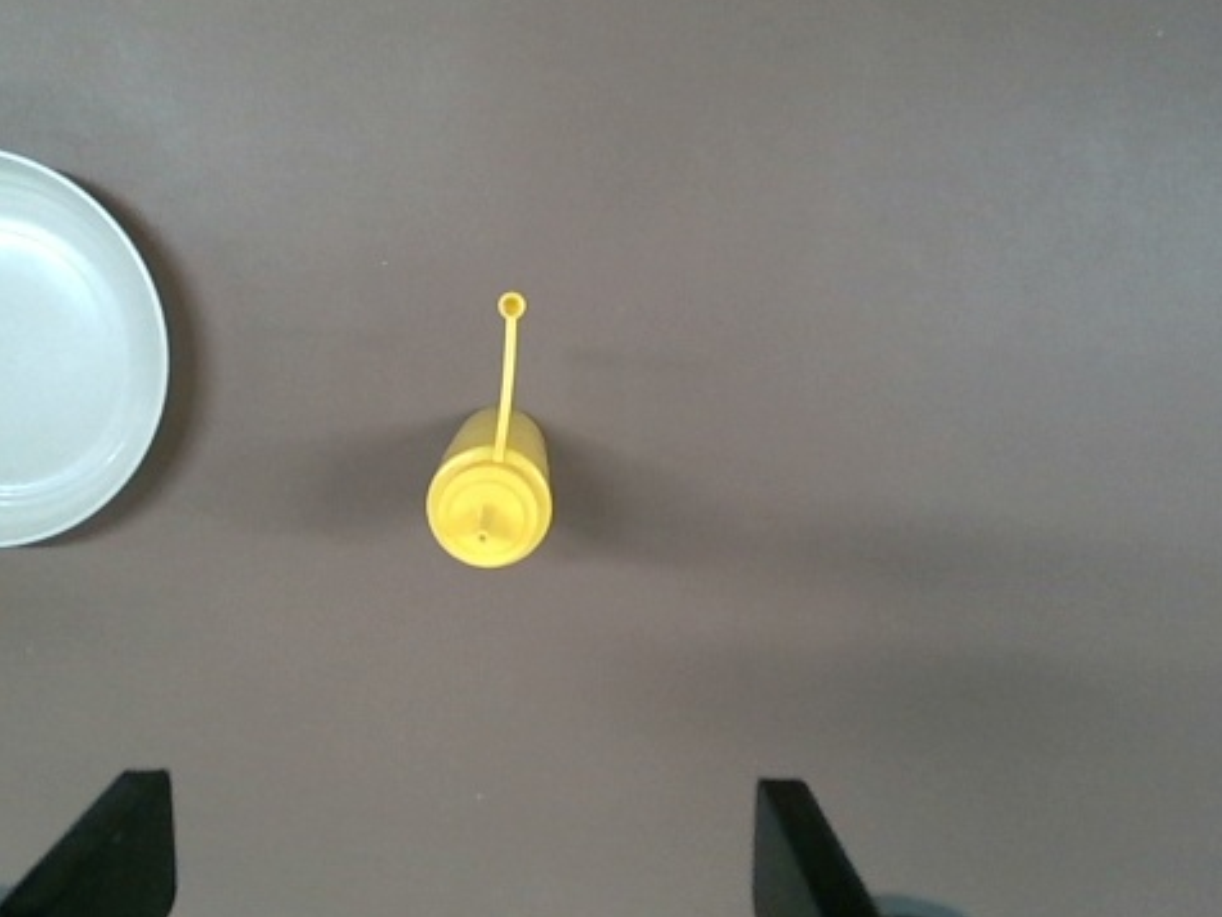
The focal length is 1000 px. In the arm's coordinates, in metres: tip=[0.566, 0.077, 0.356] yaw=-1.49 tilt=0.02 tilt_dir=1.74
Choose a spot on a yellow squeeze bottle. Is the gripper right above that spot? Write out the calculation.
Yellow squeeze bottle: at (489, 491)
Going straight down, the gripper lands at: (512, 534)
Gap right in the picture ≈ -0.008 m
Gap up in the picture ≈ 0.017 m
Picture right, in the arm's axes = (cos(yaw), sin(yaw)) = (cos(-1.49), sin(-1.49)) = (0.081, -0.997)
Picture up, in the arm's axes = (-sin(yaw), cos(yaw)) = (0.997, 0.081)
Move = gap right · picture right + gap up · picture up = -0.008 · (0.081, -0.997) + 0.017 · (0.997, 0.081) = (0.016, 0.009) m
New position = tip + move = (0.566, 0.077) + (0.016, 0.009) = (0.582, 0.086) m
Distance to move = √(0.016² + 0.009²) = 0.018 m
Lined up (within 0.02 m)? 0.018 < 0.02, so yes
